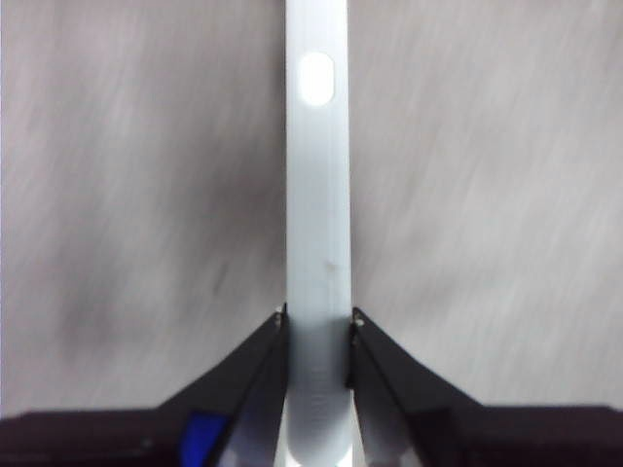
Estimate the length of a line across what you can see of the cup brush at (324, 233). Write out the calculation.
True span ≈ 1.7 cm
Opposite edges: (287, 233), (350, 233)
Span in pixels = 350 - 287 = 63 px
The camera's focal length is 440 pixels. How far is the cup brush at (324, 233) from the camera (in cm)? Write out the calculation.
Depth = focal length × true span / span in pixels = 440 × 1.7 / 63 = 11.9 cm
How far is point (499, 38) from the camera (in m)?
0.286
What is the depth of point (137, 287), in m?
0.214
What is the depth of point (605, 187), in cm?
27.3
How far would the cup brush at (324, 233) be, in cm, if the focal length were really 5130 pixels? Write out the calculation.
Depth = focal length × true span / span in pixels = 5130 × 1.7 / 63 = 138.4 cm
